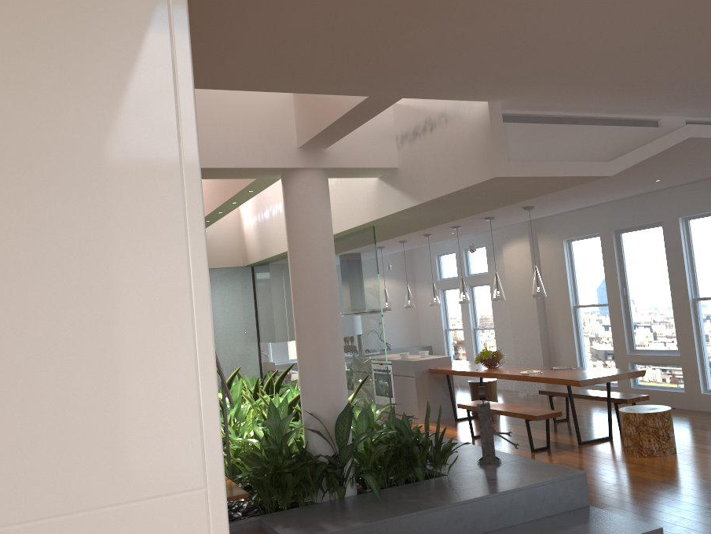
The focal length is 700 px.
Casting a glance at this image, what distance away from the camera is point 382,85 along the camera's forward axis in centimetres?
353

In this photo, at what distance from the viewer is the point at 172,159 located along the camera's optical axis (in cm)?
115

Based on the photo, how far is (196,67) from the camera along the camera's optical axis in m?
3.03

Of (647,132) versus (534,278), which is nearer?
(647,132)

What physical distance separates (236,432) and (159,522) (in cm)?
515

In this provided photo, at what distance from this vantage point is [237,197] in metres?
6.36

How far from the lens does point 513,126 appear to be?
4.24 m

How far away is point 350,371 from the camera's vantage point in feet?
21.0

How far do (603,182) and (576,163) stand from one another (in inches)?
91.3

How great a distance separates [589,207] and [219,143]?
22.1 feet

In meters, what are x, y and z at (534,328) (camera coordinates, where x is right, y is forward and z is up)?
(2.79, 10.90, -0.95)

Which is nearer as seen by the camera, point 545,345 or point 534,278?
point 534,278

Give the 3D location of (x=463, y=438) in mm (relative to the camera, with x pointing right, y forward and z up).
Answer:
(1249, 8067, -1973)

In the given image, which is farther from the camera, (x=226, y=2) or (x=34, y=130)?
(x=226, y=2)

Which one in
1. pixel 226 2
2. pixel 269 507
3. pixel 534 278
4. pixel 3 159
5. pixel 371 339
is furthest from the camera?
pixel 534 278

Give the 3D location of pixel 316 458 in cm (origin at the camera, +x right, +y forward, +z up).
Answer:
(-25, 447, -122)

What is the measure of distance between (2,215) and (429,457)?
4264 mm

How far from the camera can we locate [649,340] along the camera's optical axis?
360 inches

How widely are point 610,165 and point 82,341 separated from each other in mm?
3922

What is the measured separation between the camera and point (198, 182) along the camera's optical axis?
116cm

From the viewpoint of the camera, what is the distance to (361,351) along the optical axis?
613 centimetres

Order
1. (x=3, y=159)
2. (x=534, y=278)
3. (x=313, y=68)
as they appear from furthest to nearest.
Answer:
(x=534, y=278) → (x=313, y=68) → (x=3, y=159)

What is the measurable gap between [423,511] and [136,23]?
3.61 m
